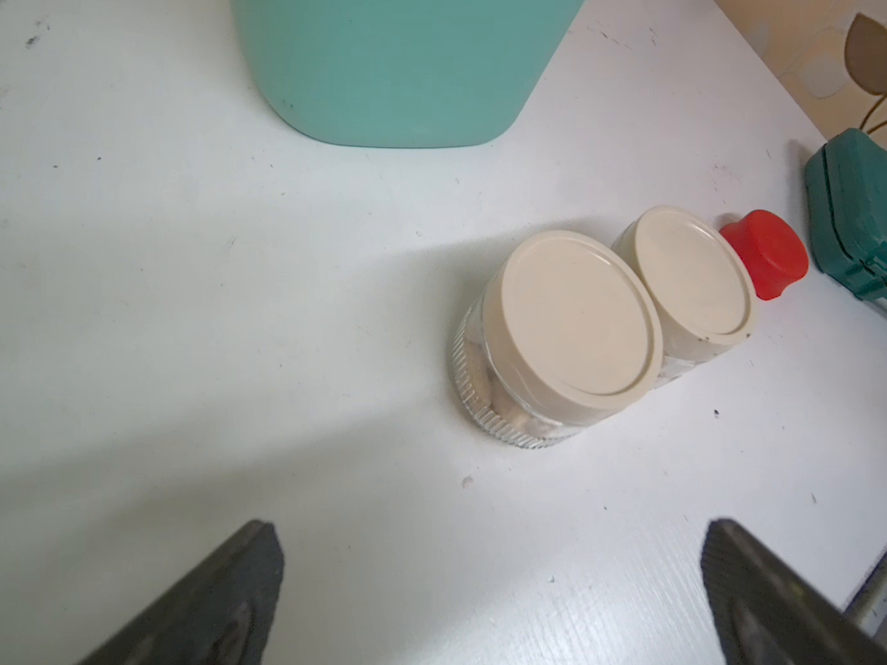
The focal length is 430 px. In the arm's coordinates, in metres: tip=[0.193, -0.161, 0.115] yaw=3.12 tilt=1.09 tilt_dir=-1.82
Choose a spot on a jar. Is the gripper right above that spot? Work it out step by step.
Jar: at (555, 353)
Where the gripper would land: (391, 565)
Offset right in the image ≈ 0.042 m
Offset up in the image ≈ 0.066 m
Image right, in the arm's axes = (cos(yaw), sin(yaw)) = (cos(3.12), sin(3.12)) = (-1.000, 0.022)
Image up, in the arm's axes = (-sin(yaw), cos(yaw)) = (-0.022, -1.000)
Move = offset right · image right + offset up · image up = 0.042 · (-1.000, 0.022) + 0.066 · (-0.022, -1.000) = (-0.043, -0.065) m
New position = tip + move = (0.193, -0.161) + (-0.043, -0.065) = (0.150, -0.226) m
Distance to move = √((-0.043)² + (-0.065)²) = 0.078 m
Lined up (within 0.02 m)? 0.078 ≥ 0.02, so no
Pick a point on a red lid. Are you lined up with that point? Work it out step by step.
Red lid: at (762, 238)
Where the gripper would land: (391, 565)
Offset right in the image ≈ 0.264 m
Offset up in the image ≈ 0.217 m
Image right, in the arm's axes = (cos(yaw), sin(yaw)) = (cos(3.12), sin(3.12)) = (-1.000, 0.022)
Image up, in the arm's axes = (-sin(yaw), cos(yaw)) = (-0.022, -1.000)
Move = offset right · image right + offset up · image up = 0.264 · (-1.000, 0.022) + 0.217 · (-0.022, -1.000) = (-0.269, -0.211) m
New position = tip + move = (0.193, -0.161) + (-0.269, -0.211) = (-0.076, -0.372) m
Distance to move = √((-0.269)² + (-0.211)²) = 0.342 m
Lined up (within 0.02 m)? 0.342 ≥ 0.02, so no
